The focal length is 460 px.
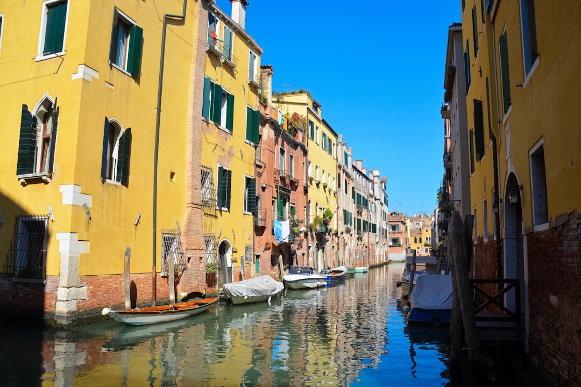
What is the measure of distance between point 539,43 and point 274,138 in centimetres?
1951

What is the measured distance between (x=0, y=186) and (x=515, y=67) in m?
13.1

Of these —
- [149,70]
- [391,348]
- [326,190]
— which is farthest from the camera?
[326,190]

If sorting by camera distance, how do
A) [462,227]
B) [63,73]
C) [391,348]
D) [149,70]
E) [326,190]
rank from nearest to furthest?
[462,227] → [391,348] → [63,73] → [149,70] → [326,190]

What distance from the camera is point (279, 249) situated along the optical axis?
1021 inches

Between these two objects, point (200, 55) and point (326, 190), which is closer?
point (200, 55)

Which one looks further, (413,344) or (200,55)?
(200,55)

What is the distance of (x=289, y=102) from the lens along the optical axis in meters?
32.3

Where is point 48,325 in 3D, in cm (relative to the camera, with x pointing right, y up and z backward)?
(-587, -322, -1127)

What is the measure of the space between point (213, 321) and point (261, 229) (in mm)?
9403

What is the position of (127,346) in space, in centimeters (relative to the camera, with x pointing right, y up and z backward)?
(-344, -323, -979)

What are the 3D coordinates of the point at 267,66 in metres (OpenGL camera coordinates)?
(-1.26, 6.99, -25.61)

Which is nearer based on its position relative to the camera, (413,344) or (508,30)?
(508,30)

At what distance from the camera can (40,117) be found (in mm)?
12891

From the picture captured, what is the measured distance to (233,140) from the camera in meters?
20.0

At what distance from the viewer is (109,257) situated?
12703 millimetres

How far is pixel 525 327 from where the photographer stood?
7445mm

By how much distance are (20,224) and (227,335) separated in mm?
6330

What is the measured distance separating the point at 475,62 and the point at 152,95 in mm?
9876

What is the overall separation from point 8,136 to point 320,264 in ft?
81.5

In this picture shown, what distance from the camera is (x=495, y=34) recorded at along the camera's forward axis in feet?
31.6

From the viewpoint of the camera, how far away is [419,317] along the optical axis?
12883mm

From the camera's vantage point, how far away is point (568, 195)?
5.26 m
